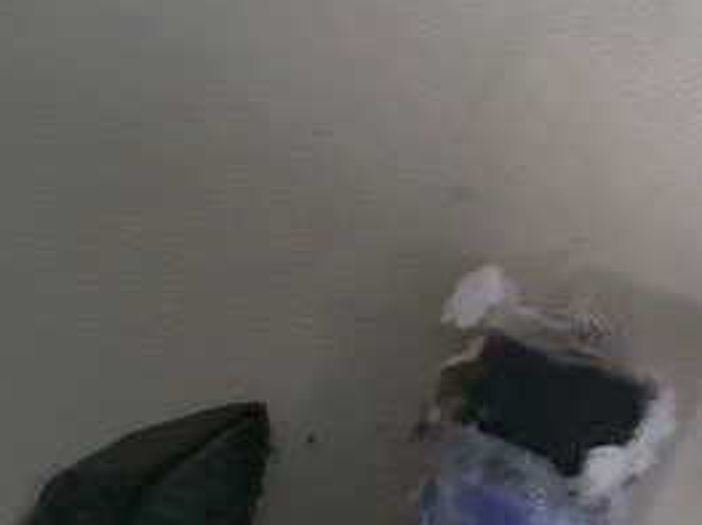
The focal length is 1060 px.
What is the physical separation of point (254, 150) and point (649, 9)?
0.041 meters

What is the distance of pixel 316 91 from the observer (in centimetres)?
10.7

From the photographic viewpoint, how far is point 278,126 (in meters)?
0.107

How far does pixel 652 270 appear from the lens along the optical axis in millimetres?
101

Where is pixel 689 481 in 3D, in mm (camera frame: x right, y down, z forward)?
(34, 22, 100)

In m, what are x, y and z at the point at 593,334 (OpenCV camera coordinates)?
(0.024, 0.007, 0.100)

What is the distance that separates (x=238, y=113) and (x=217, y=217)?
1.0 centimetres

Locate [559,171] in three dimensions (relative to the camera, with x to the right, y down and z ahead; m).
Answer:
(0.020, -0.009, 0.103)

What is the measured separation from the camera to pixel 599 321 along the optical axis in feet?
0.332

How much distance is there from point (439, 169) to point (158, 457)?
0.040 m

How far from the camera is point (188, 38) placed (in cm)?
10.9

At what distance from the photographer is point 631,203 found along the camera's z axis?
4.00 inches

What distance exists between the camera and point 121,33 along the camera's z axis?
110 mm

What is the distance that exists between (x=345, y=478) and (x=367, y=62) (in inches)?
1.61

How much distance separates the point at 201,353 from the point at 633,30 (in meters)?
0.053

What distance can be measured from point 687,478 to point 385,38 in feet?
0.173

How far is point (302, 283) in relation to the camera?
0.349ft

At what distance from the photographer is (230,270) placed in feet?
0.353
